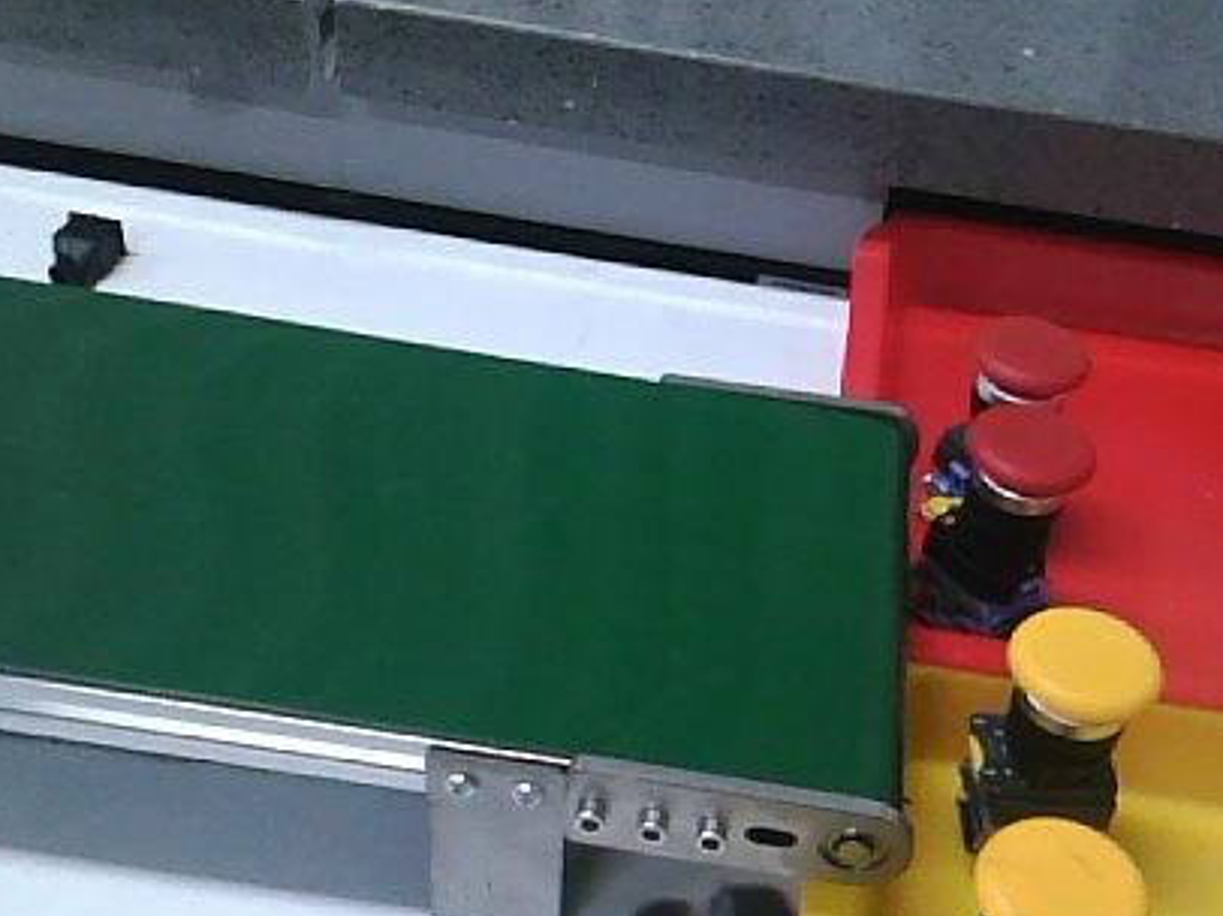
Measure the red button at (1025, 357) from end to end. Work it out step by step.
Physical span ≈ 3.5 cm
Opposite edges: (977, 357), (1088, 357)
Apparent span = 1088 - 977 = 111 px
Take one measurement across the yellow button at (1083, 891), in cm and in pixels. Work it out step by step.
Physical span ≈ 3.6 cm
Opposite edges: (984, 911), (1140, 880)
Apparent span = √((1140 - 984)² + (911 - 880)²) = 159 px
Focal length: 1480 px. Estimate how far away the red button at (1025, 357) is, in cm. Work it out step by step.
Distance = focal length · physical span / apparent span = 1480 · 3.5 / 111 = 46.7 cm
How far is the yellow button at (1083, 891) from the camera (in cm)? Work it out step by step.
Distance = focal length · physical span / apparent span = 1480 · 3.6 / 159 = 33.5 cm
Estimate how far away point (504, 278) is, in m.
0.607
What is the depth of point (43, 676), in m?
0.344
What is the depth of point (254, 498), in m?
0.393
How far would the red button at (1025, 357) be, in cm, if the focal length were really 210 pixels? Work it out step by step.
Distance = focal length · physical span / apparent span = 210 · 3.5 / 111 = 6.6 cm
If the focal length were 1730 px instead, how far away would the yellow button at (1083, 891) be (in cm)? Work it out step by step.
Distance = focal length · physical span / apparent span = 1730 · 3.6 / 159 = 39.2 cm
